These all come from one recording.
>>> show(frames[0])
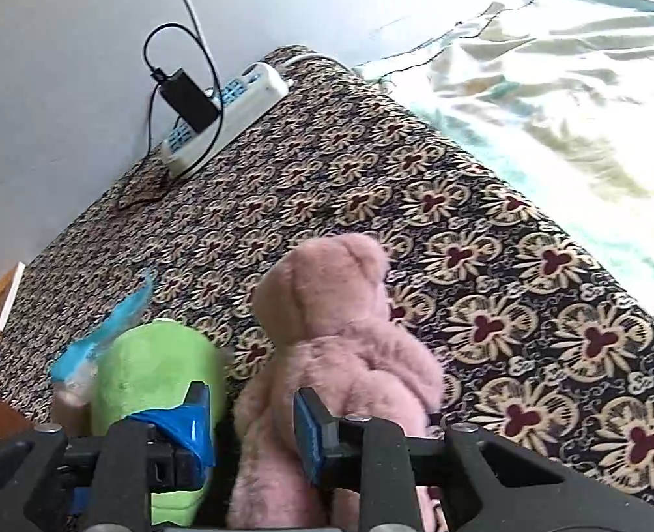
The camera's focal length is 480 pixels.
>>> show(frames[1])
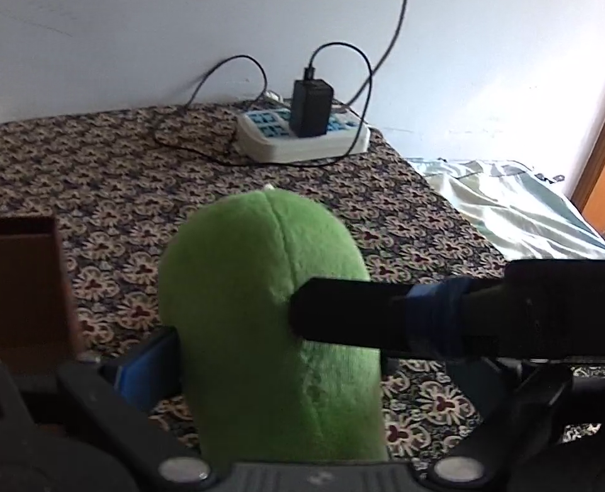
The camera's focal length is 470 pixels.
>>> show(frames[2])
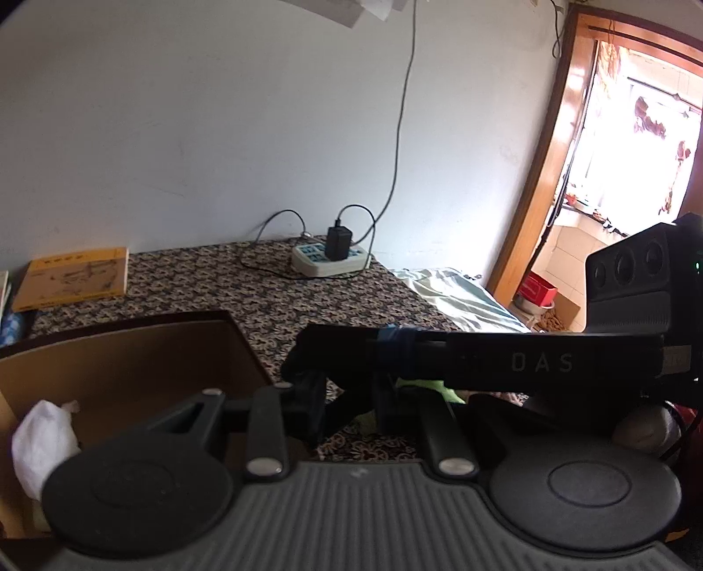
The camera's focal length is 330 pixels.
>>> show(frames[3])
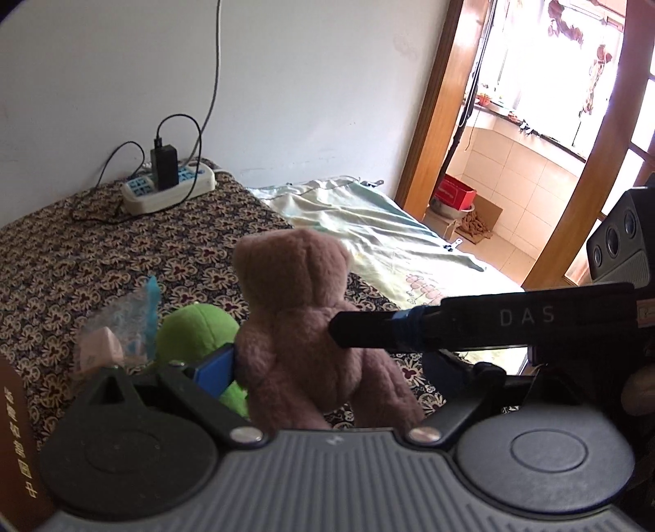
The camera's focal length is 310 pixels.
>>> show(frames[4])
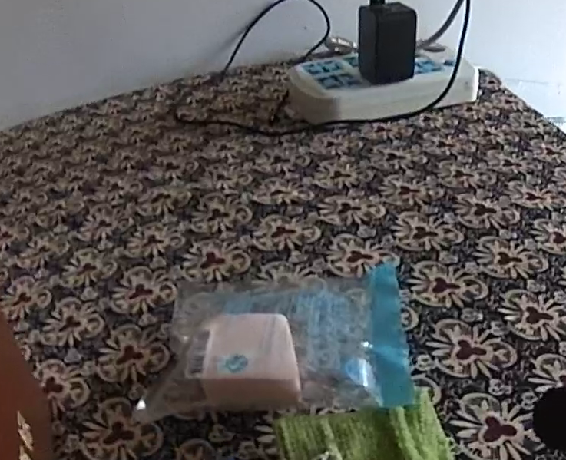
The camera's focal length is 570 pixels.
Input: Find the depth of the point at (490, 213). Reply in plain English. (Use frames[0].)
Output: The camera sees the point at (490, 213) at a depth of 263 millimeters.
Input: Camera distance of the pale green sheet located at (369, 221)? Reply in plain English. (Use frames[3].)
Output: From the lens, the pale green sheet located at (369, 221) is about 767 millimeters away.
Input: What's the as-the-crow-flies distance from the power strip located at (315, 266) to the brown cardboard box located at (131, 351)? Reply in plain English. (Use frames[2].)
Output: Straight-line distance, the power strip located at (315, 266) to the brown cardboard box located at (131, 351): 417 millimeters.
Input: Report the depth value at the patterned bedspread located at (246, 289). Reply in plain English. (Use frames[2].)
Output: Seen from the camera, the patterned bedspread located at (246, 289) lies at a depth of 574 millimeters.
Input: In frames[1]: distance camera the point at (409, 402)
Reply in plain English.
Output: The distance from the camera to the point at (409, 402) is 328 millimeters.
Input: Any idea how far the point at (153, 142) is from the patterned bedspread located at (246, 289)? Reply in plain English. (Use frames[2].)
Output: The distance from the point at (153, 142) to the patterned bedspread located at (246, 289) is 365 millimeters.
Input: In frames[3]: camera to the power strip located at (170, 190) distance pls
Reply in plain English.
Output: The power strip located at (170, 190) is at a depth of 435 millimeters.
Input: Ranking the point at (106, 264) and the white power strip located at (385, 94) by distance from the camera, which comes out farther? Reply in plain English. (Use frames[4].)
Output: Of the point at (106, 264) and the white power strip located at (385, 94), the one farther from the camera is the white power strip located at (385, 94).
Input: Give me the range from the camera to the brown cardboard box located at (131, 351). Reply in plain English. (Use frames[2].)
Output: Along the camera's viewing axis, the brown cardboard box located at (131, 351) is 280 millimeters out.
